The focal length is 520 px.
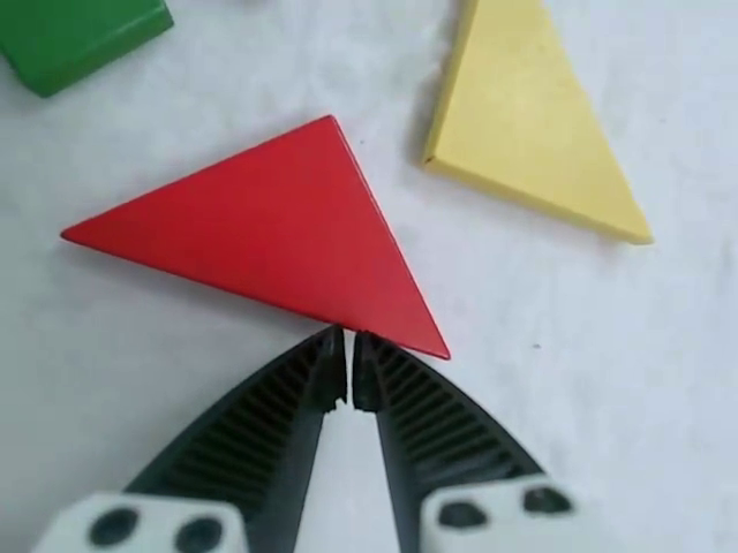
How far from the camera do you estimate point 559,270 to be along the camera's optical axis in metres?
0.153

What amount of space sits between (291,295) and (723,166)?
14.3cm

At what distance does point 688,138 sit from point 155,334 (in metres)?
0.166

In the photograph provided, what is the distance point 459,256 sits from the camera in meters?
0.146

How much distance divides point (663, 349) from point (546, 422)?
0.044 meters

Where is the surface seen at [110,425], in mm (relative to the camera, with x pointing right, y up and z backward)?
(-61, -38, -126)

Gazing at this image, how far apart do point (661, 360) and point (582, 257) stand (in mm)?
41

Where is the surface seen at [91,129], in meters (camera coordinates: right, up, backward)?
(-0.065, 0.034, -0.127)

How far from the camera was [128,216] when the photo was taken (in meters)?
0.119

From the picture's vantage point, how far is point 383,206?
5.59 inches

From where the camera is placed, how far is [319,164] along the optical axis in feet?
0.421

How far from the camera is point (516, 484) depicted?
0.261 ft

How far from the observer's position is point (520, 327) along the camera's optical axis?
0.150 m

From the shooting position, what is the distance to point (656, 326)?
160 mm

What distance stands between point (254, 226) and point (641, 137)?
0.120 metres

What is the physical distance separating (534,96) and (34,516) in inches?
6.39

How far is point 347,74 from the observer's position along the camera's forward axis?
140mm

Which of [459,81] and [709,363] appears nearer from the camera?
[459,81]

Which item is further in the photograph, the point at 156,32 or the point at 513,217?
the point at 513,217

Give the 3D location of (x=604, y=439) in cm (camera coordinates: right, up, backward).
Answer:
(7.1, -5.0, -15.5)

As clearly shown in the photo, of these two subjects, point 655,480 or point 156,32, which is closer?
point 156,32
